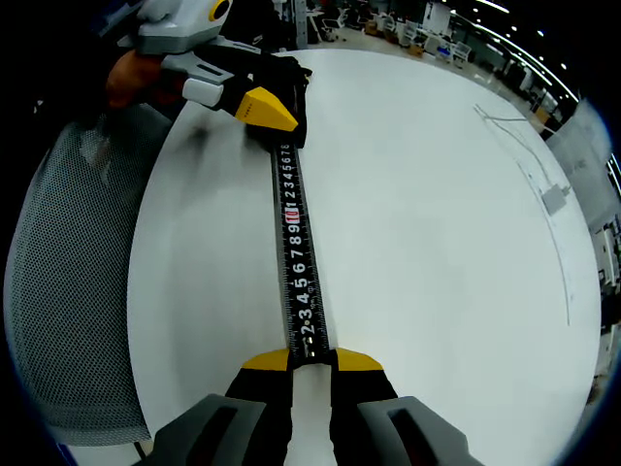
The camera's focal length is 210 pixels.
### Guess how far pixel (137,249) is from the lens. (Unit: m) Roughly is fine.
0.15 m.

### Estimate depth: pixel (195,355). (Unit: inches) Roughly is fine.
Estimated at 5 in.

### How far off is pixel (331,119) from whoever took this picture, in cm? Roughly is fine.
I'd say 20 cm.

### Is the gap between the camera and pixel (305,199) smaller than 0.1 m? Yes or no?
No

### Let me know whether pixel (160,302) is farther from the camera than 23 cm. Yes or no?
No

